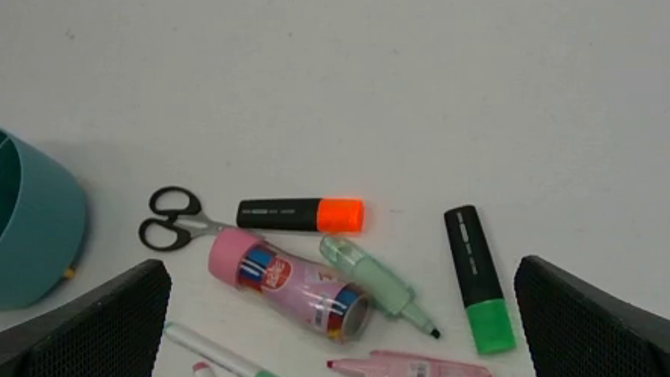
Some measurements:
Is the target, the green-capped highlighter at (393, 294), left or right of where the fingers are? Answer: right
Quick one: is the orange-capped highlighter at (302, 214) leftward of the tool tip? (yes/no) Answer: yes
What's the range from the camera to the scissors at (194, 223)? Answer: 0.510 meters
